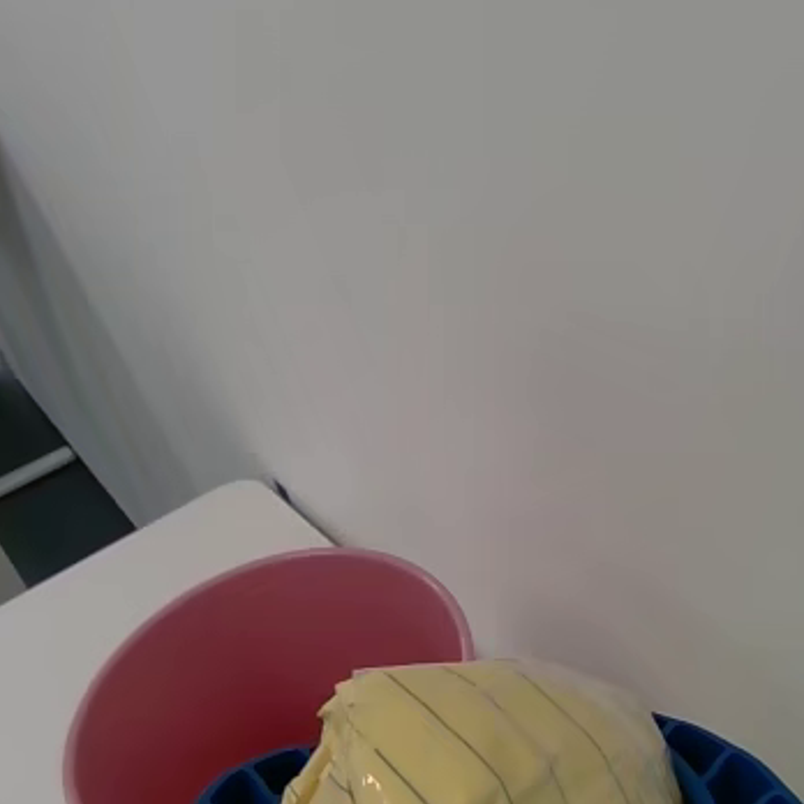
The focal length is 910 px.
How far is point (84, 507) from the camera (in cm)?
248.1
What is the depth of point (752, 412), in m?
0.330
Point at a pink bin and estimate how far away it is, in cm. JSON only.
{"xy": [218, 710], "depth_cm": 44.7}
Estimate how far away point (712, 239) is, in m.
0.305
